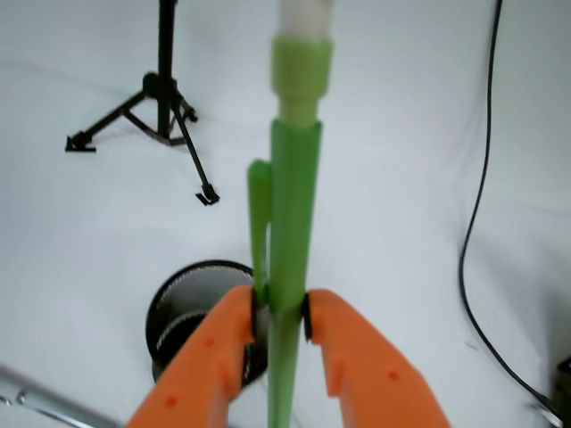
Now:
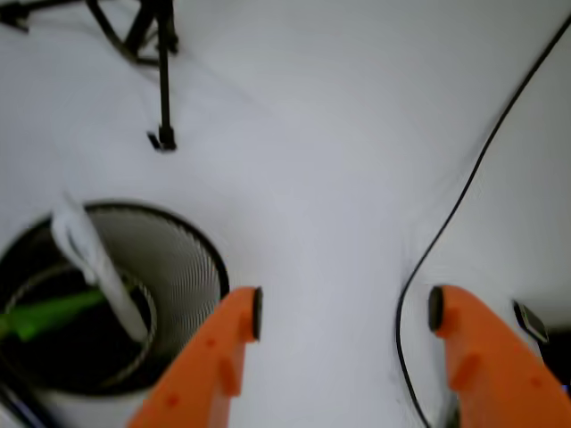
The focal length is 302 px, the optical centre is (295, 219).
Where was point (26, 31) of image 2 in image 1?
[94, 151]
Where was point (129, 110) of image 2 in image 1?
[177, 180]
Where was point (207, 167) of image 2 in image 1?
[243, 201]
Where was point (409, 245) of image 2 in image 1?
[453, 206]
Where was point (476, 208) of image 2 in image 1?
[512, 147]
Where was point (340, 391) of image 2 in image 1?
[408, 352]
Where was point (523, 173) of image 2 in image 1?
[544, 98]
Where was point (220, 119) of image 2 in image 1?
[243, 159]
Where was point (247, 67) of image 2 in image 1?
[251, 110]
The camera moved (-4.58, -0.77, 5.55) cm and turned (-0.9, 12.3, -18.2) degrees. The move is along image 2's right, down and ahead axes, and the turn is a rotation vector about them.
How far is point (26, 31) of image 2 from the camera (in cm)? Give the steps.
In image 1: (94, 151)
Lens distortion: too large to triangulate
Estimated depth ~ 25.5 cm
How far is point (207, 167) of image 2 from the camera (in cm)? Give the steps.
In image 1: (243, 201)
Lens distortion: small
Without the rotation = (243, 201) rotated by (0.9, -12.3, 18.2) degrees = (183, 168)
Parallax in x = 183 - 207 = -24 px
Pixels from centre = 183 - 295 = -112 px
Depth = (focal length * move right - pixels from centre * move ahead) / parallax = (302 * (-4.58) - (-112) * 5.55) / (-24) = (-1383.16 - (-621.6)) / (-24) = -761.56 / (-24) = 31.7 cm
